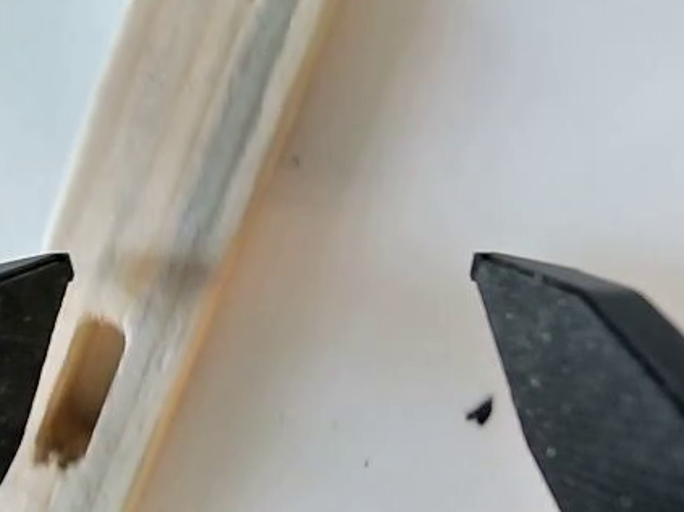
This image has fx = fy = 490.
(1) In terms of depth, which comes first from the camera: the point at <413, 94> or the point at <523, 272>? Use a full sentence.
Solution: Comparing the point at <413, 94> with the point at <523, 272>, the nearer to the camera is the point at <523, 272>.
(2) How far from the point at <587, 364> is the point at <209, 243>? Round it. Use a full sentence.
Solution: Going straight from the point at <209, 243> to the point at <587, 364> covers 0.07 m.
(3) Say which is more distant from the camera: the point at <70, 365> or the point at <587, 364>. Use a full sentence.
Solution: When the point at <70, 365> and the point at <587, 364> are compared by camera distance, the farther is the point at <70, 365>.
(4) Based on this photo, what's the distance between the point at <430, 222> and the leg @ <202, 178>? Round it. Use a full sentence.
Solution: The estimated distance from the leg @ <202, 178> to the point at <430, 222> is 0.05 m.
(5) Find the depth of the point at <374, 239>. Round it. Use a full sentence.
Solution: Relative to the camera, the point at <374, 239> sits at a depth of 0.11 m.
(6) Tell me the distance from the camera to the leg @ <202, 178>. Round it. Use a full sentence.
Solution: The leg @ <202, 178> appears at a camera distance of 0.10 m.
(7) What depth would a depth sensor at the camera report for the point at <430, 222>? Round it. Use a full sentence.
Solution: Along the camera's viewing axis, the point at <430, 222> is 0.11 m out.
